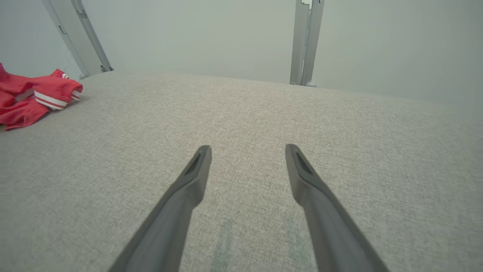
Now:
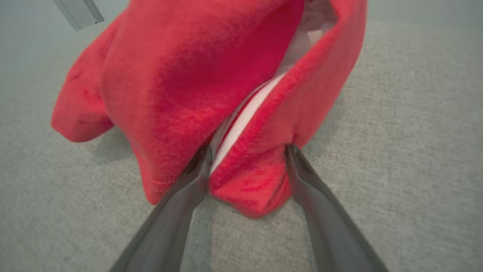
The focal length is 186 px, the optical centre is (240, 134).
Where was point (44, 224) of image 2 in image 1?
[71, 236]
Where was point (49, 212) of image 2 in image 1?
[76, 227]
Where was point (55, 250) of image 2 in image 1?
[82, 255]
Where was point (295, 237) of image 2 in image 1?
[256, 240]
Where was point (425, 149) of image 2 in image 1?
[343, 186]
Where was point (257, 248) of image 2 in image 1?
[231, 247]
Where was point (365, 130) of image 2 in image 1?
hidden
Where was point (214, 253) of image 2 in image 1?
[203, 252]
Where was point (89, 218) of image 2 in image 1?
[111, 231]
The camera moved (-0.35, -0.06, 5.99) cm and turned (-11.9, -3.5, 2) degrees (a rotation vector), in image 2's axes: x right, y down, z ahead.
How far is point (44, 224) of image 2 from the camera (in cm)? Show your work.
Match in image 1: (71, 236)
Lens distortion: too large to triangulate
Depth ≈ 11.2 cm
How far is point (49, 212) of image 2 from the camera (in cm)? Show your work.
Match in image 1: (76, 227)
Lens distortion: too large to triangulate
Depth ≈ 11.5 cm
